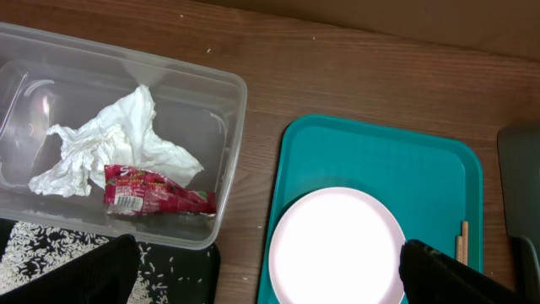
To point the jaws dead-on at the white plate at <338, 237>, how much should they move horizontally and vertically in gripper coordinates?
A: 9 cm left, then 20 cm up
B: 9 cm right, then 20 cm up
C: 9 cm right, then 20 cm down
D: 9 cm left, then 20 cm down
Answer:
C
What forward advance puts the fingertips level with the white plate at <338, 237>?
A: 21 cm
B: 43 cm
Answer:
A
